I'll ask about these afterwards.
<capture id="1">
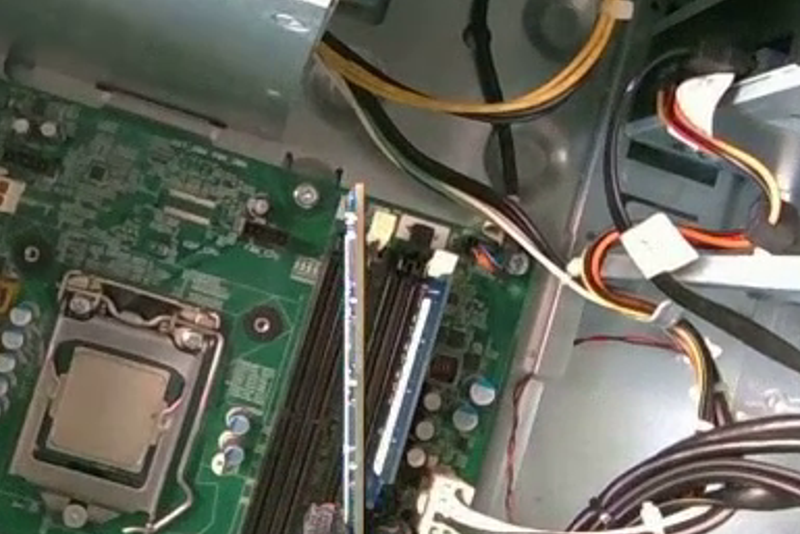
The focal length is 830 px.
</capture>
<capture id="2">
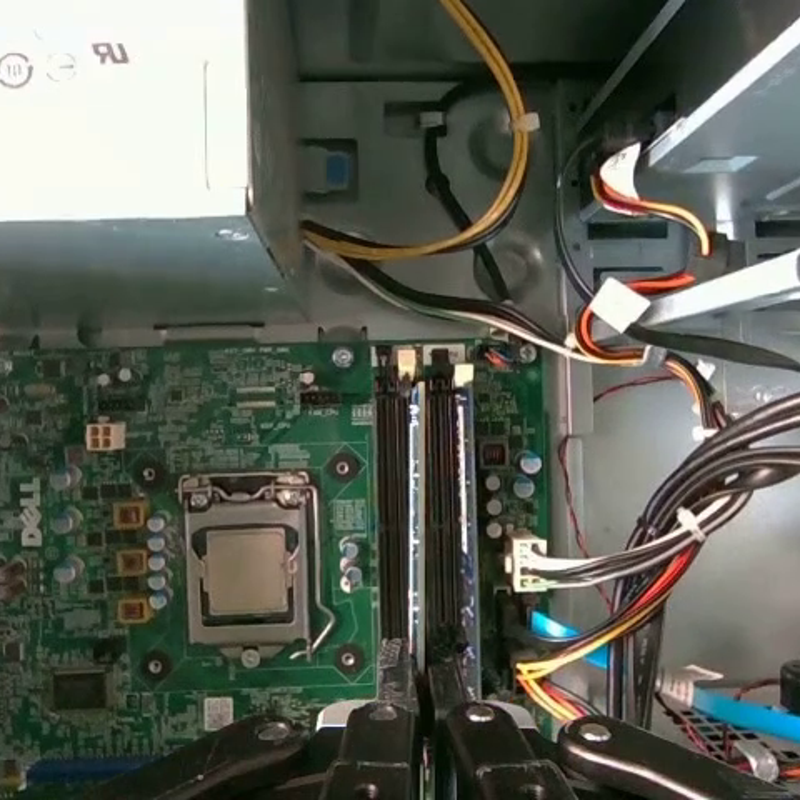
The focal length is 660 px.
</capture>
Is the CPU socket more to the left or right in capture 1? Left.
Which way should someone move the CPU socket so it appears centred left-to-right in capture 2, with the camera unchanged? Right.
